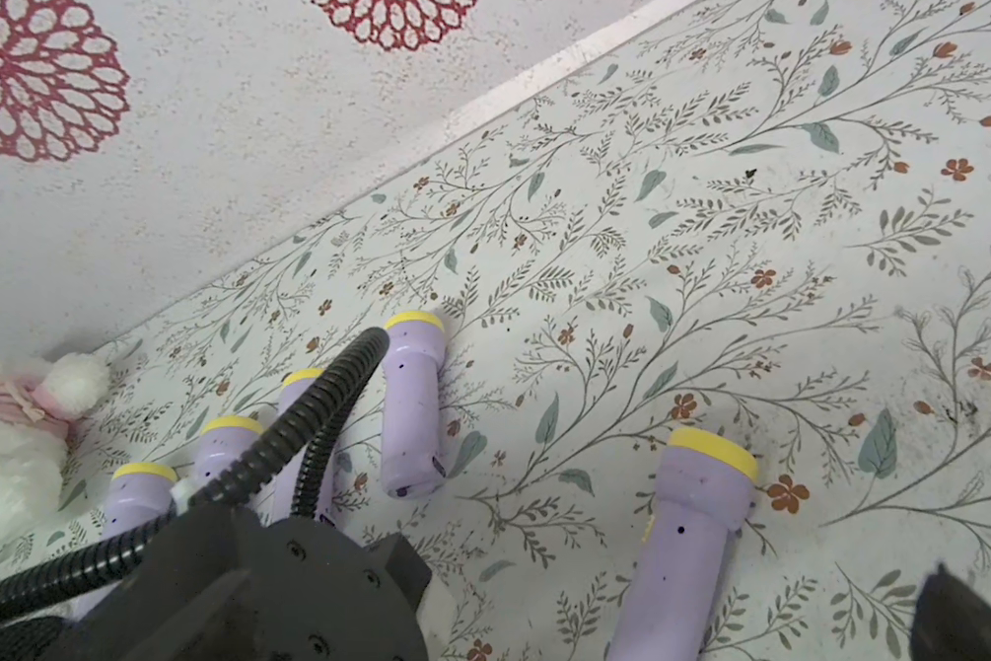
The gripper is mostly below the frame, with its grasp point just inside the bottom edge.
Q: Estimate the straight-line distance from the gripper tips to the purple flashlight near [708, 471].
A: About 0.223 m straight-line.
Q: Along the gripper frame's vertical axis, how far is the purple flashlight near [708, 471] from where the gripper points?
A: Shift 0.138 m down.
